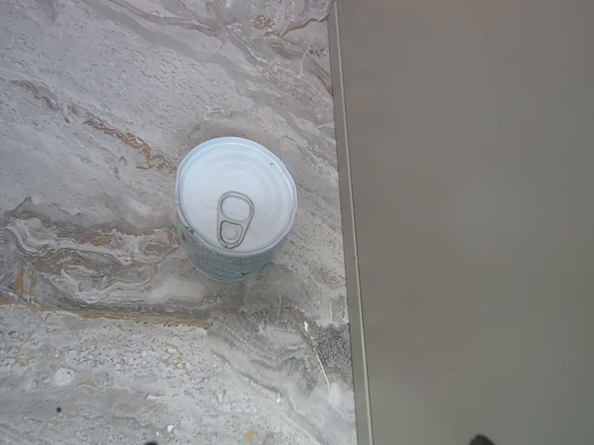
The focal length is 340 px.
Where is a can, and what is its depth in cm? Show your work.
Pixel: (235, 184)
Opposite edges: (178, 212), (296, 205)
Apparent size = sqrt((296 - 178)**2 + (212 - 205)**2) = 118 px
Actual size ~ 7.2 cm
Depth = focal length * actual size / apparent size = 340 * 7.2 / 118 = 20.7 cm
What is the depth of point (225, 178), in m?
0.210
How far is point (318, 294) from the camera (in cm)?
27.3
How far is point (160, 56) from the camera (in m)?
0.288
